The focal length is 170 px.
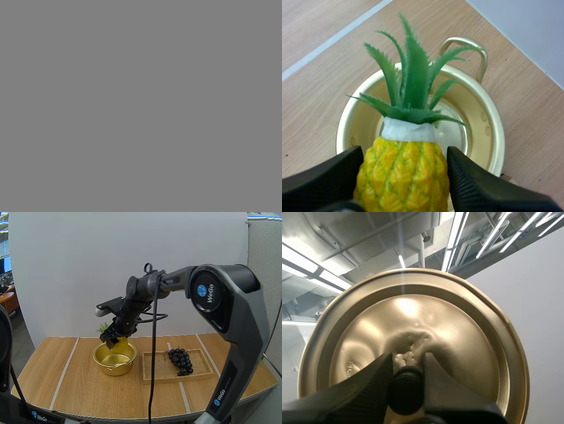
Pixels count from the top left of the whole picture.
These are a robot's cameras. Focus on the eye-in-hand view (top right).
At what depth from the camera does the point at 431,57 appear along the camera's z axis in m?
0.260

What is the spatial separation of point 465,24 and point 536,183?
0.815ft

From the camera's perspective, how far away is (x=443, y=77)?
181mm

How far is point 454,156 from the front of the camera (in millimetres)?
101

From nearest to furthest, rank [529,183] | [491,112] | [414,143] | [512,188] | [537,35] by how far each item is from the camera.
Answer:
1. [512,188]
2. [414,143]
3. [491,112]
4. [529,183]
5. [537,35]

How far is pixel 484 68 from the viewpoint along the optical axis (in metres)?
0.253

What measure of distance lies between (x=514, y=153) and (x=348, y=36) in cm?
30.3

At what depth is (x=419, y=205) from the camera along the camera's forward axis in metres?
0.078

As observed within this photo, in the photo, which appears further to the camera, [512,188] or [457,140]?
[457,140]

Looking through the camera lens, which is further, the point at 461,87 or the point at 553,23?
the point at 553,23

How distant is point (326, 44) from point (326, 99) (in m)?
0.092

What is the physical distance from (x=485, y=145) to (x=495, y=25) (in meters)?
0.198

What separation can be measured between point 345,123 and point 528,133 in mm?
232

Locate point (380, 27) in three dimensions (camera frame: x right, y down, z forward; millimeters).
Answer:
(-70, -128, 274)

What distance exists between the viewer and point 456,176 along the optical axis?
0.094 meters

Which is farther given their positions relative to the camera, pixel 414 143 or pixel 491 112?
pixel 491 112

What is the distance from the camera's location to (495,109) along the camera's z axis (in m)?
0.165

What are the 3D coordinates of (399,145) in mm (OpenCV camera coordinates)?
(-13, 20, 91)

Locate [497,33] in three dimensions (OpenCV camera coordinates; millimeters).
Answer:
(115, -116, 265)

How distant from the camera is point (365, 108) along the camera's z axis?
0.626ft

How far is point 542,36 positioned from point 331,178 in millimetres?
323

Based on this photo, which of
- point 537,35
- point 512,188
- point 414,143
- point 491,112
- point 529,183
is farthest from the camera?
point 537,35

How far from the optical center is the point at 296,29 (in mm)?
278
